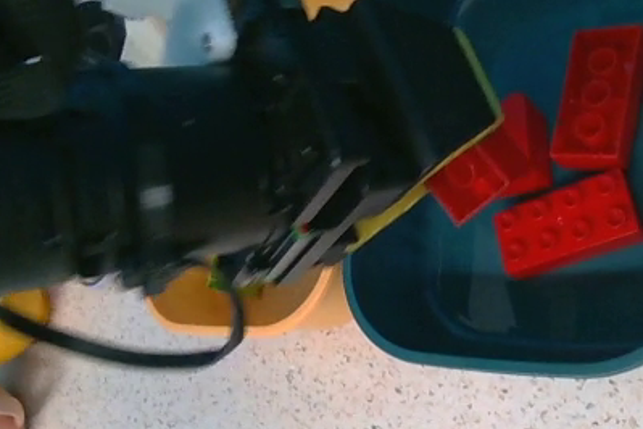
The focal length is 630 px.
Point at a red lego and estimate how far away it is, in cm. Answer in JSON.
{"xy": [598, 113], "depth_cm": 29.2}
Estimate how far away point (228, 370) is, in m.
0.441
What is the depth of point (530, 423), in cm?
30.9
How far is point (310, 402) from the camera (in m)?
0.393
